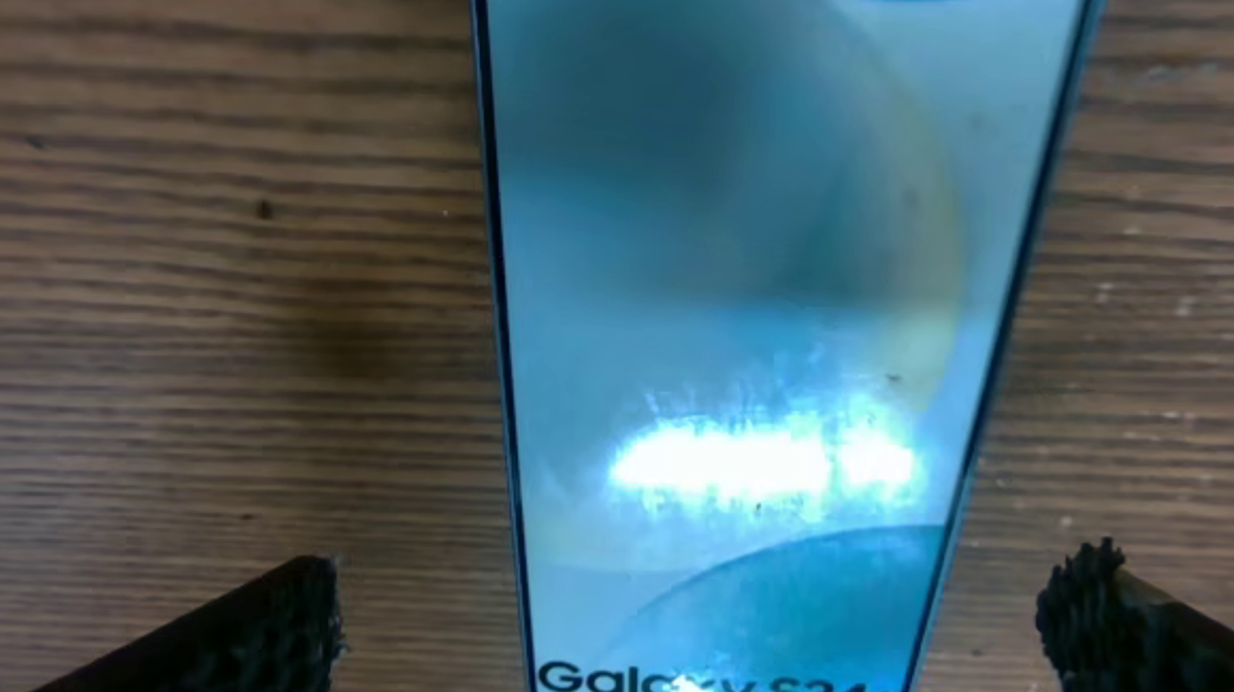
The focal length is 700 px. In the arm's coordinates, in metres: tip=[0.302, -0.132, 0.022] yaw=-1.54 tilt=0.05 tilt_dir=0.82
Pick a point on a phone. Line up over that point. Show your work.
Phone: pixel (772, 130)
Where the gripper would land: (673, 500)
Gap right in the picture: about 0.013 m
Gap up in the picture: about 0.060 m
Picture right, in the arm's axes = (cos(yaw), sin(yaw)) = (cos(-1.54), sin(-1.54)) = (0.031, -1.000)
Picture up, in the arm's axes = (-sin(yaw), cos(yaw)) = (1.000, 0.031)
Move = gap right * picture right + gap up * picture up = 0.013 * (0.031, -1.000) + 0.060 * (1.000, 0.031) = (0.060, -0.011) m
New position = tip + move = (0.302, -0.132) + (0.060, -0.011) = (0.362, -0.143) m
Length of the move = sqrt(0.060^2 + (-0.011)^2) = 0.061 m
Lined up already (within 0.02 m)? 0.061 >= 0.02, so no
